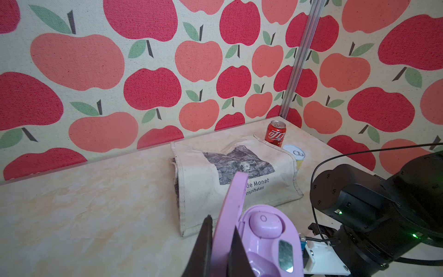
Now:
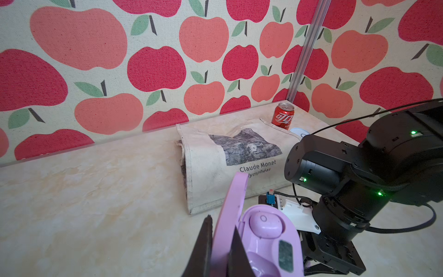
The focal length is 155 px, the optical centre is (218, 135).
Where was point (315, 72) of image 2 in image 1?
[306, 90]
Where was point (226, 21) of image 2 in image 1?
[219, 45]
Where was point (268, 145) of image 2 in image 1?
[261, 163]
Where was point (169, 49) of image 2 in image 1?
[165, 70]
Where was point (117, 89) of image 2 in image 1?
[113, 108]
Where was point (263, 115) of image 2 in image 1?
[257, 132]
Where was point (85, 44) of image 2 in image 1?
[83, 66]
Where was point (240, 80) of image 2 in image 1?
[234, 98]
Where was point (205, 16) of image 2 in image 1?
[199, 41]
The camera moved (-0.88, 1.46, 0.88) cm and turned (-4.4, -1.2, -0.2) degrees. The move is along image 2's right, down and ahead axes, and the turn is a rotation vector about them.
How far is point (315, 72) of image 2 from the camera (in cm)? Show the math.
In image 1: (306, 90)
Lens distortion: small
With the camera's turn undone = (306, 90) rotated by (4.4, 1.2, 0.2) degrees = (313, 76)
Disparity in y = 76 - 72 = 4 px, too small to triangulate
Depth: about 77.5 cm
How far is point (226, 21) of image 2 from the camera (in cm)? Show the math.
In image 1: (219, 45)
Lens distortion: small, but non-square pixels can throw off triangulation
Depth: about 54.9 cm
